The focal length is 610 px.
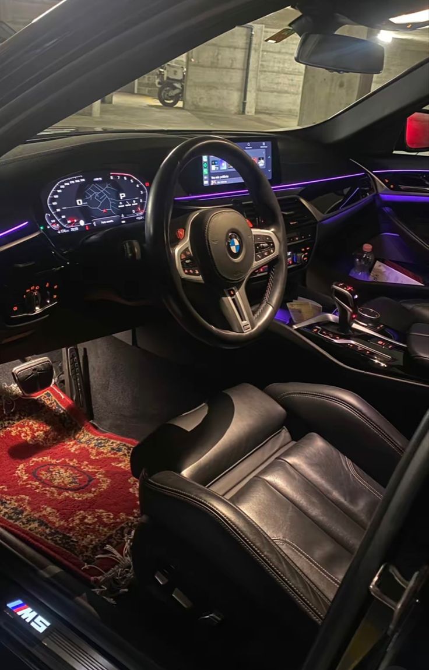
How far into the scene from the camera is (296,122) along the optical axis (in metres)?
10.3

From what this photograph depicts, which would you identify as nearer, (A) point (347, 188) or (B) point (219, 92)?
(A) point (347, 188)

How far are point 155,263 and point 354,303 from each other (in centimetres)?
127

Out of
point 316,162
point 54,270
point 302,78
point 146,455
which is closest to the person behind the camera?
point 146,455

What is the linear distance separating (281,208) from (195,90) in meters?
9.42

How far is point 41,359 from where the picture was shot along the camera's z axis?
7.74 feet

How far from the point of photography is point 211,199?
2213mm

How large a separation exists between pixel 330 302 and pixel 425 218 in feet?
2.40

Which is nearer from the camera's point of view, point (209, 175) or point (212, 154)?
point (212, 154)

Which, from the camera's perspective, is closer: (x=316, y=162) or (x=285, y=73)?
(x=316, y=162)

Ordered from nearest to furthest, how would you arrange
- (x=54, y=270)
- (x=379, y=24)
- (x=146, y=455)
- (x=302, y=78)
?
(x=379, y=24) < (x=146, y=455) < (x=54, y=270) < (x=302, y=78)

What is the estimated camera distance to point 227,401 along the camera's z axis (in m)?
1.58

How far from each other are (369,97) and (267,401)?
187 cm

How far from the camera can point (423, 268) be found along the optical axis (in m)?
2.93

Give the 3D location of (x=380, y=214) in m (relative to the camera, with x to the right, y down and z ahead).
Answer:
(0.81, -0.59, 3.00)

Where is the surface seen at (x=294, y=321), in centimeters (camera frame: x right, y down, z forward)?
(32, -5, 242)

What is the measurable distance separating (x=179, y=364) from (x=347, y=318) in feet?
2.18

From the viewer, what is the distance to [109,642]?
1267 millimetres

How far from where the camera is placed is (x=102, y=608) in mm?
1468

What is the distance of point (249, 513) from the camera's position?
1.33 metres

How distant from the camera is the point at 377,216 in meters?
3.01

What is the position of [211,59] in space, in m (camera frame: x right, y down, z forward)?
(-0.05, -4.97, 11.02)

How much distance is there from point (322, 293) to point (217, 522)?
178 cm
